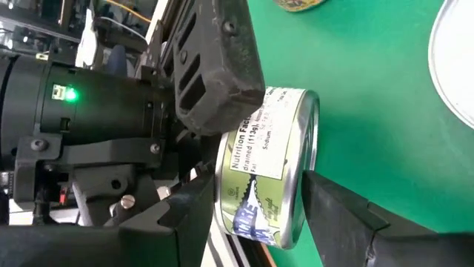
(1) How far is it from the fingertips to the white-and-blue labelled tin near <264, 167>?
Solution: 1.3 centimetres
